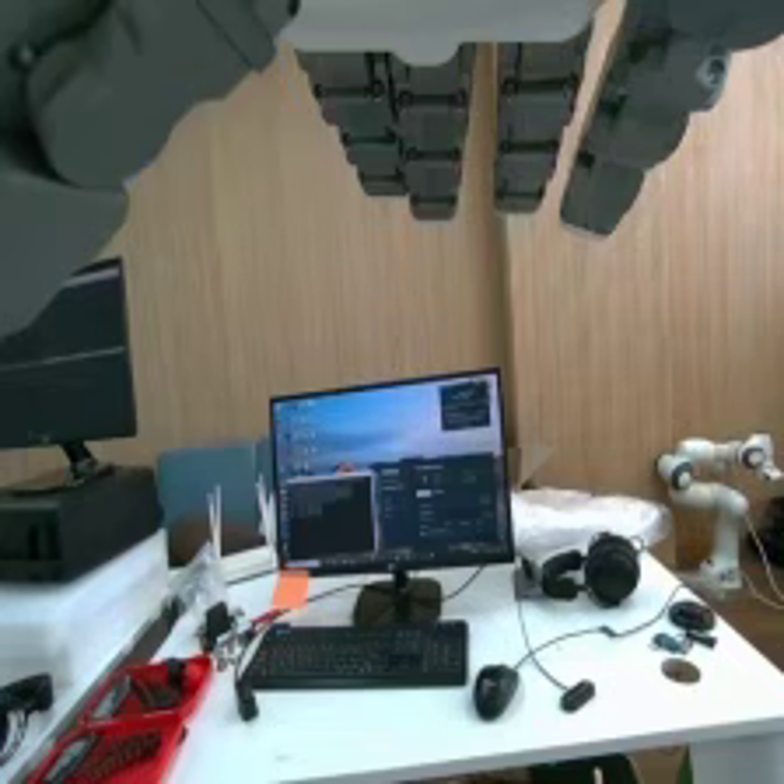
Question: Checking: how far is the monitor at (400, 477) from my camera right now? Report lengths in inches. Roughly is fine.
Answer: Roughly 43 inches

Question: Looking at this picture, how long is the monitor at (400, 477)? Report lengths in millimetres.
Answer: Roughly 528 millimetres

